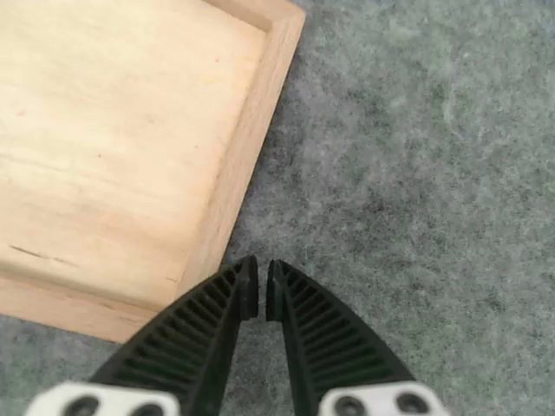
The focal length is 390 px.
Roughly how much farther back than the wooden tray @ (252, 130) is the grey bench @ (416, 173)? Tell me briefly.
That's about 2.5 centimeters.
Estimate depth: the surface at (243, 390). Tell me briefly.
The depth is 13.2 centimeters.
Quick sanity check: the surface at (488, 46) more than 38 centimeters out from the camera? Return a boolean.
false
